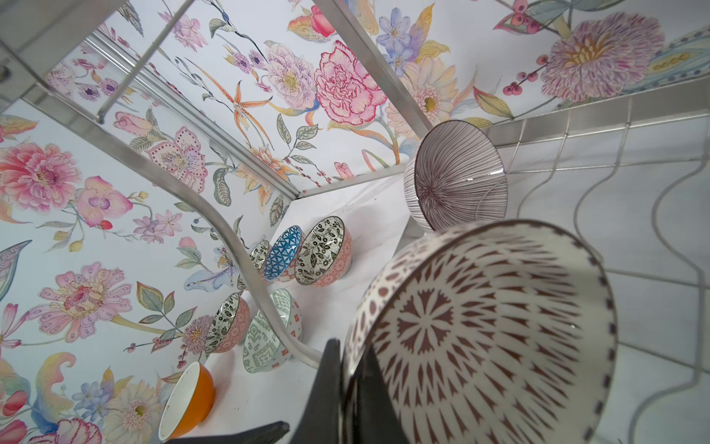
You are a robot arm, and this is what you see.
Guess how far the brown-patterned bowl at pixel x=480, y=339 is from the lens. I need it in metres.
0.13 meters
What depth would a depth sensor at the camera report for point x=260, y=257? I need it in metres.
0.63 meters
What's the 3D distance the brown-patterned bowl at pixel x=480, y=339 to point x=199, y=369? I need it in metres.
0.55 meters
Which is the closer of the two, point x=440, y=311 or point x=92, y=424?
point x=440, y=311
